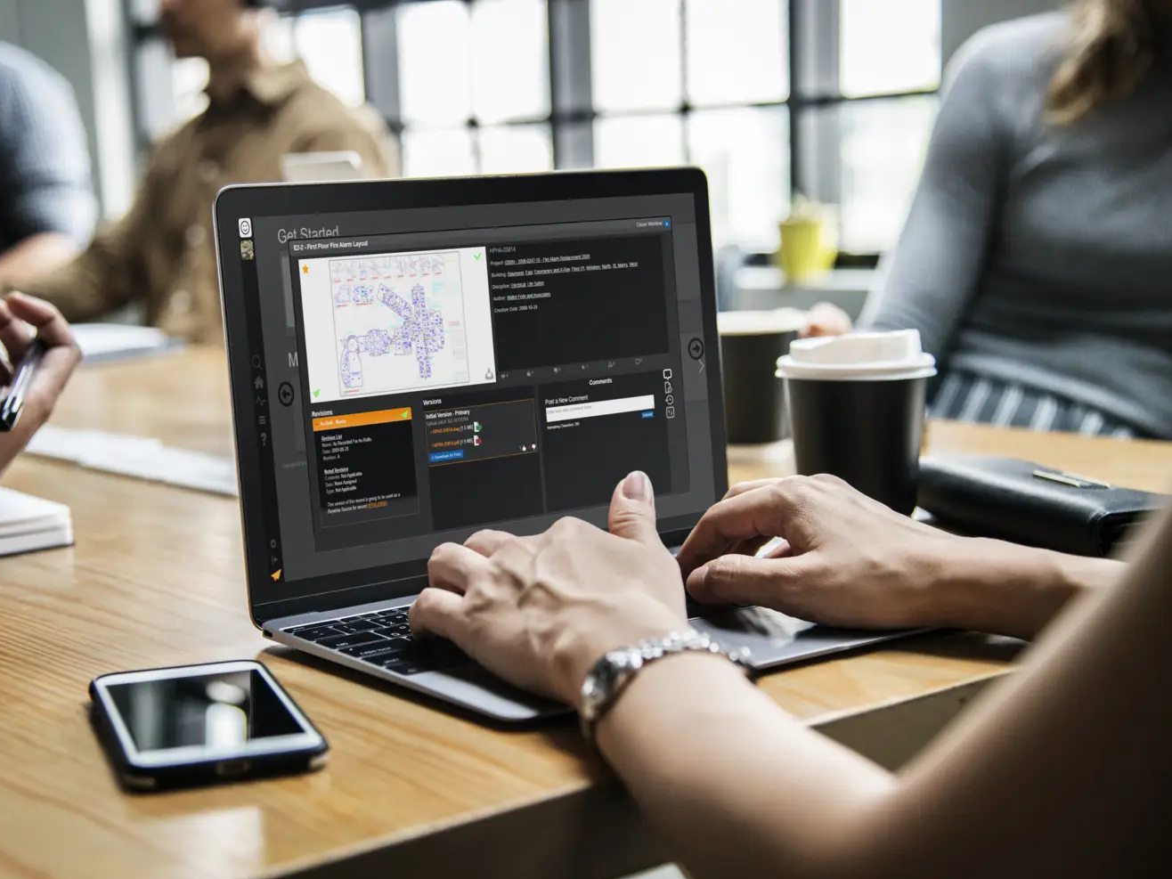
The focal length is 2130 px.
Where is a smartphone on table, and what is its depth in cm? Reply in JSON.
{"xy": [201, 725], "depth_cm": 86.9}
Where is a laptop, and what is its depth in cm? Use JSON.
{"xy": [467, 393], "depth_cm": 104.2}
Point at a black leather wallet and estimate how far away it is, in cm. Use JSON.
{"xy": [1030, 503], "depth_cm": 108.7}
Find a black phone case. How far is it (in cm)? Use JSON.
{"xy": [199, 769], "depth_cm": 83.7}
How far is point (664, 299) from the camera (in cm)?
109.8
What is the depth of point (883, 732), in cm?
89.2
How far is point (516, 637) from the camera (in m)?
0.892
